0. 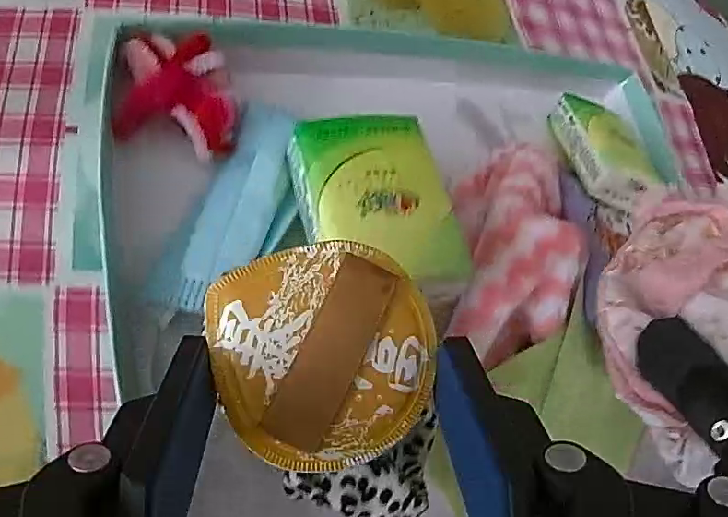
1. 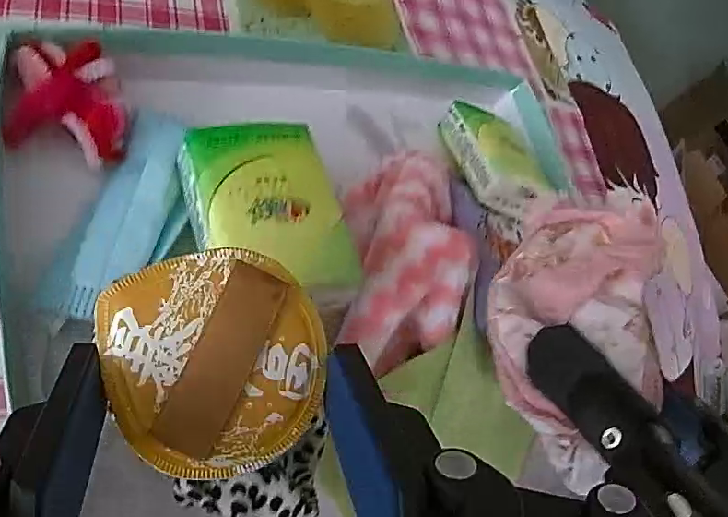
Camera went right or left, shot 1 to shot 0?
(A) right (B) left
B
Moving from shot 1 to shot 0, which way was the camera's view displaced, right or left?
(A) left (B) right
A
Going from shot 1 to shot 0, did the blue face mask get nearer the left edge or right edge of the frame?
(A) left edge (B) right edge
B
